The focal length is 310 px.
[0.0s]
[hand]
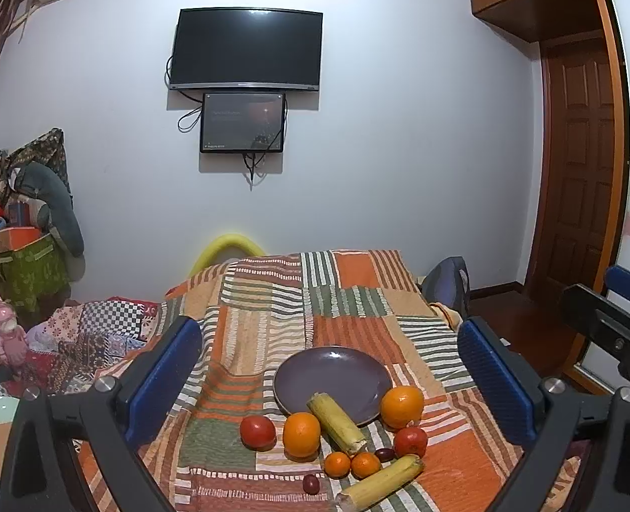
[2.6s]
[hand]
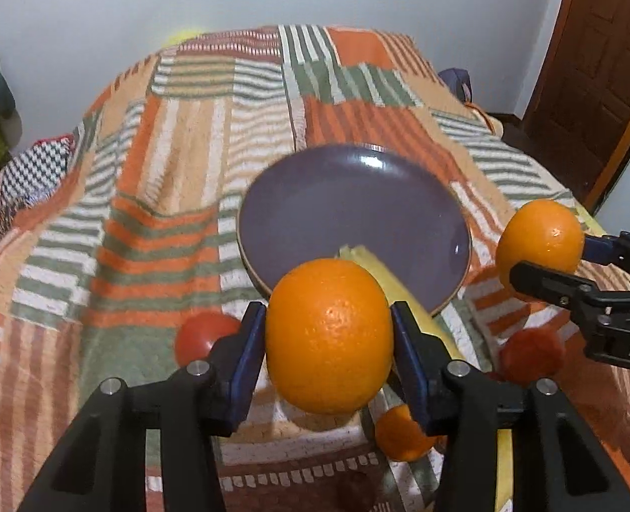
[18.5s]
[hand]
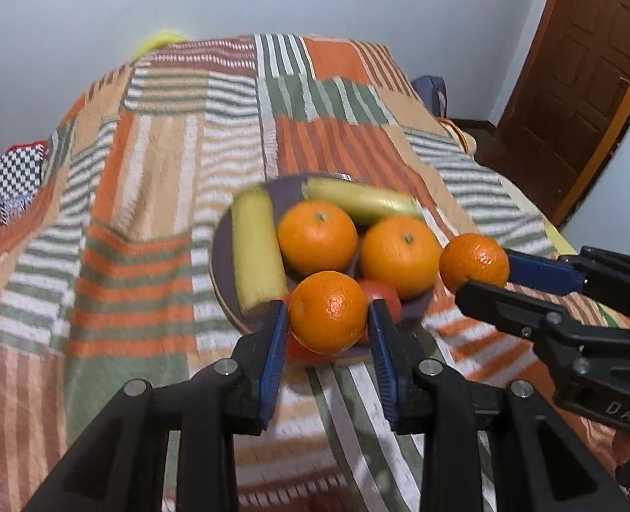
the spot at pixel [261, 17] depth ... 0.94 m
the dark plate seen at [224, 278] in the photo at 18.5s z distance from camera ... 0.23 m
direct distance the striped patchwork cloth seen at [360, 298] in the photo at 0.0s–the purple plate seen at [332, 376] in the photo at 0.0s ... 0.29 m
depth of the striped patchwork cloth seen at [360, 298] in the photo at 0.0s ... 0.77 m
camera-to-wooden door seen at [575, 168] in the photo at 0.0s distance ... 1.45 m
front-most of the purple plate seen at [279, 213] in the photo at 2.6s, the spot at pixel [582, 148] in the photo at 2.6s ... the purple plate seen at [279, 213] in the photo at 2.6s
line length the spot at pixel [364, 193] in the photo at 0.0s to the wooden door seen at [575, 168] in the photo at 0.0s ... 1.51 m
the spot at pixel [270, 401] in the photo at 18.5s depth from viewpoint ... 0.08 m
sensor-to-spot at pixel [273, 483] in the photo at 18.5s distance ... 0.15 m
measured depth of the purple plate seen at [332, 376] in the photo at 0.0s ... 0.51 m
